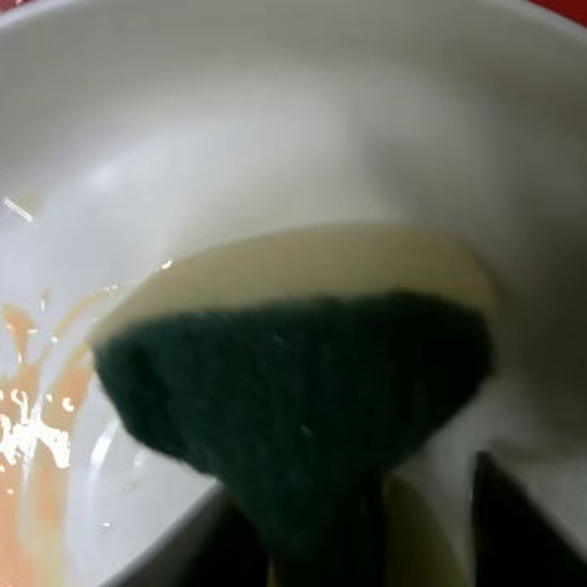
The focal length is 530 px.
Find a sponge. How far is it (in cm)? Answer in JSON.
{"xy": [295, 351], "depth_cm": 8.5}
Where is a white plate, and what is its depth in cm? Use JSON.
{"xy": [176, 124], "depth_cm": 7.7}
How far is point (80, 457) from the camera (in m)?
0.094
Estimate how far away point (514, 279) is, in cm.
9.3
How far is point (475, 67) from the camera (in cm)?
7.8
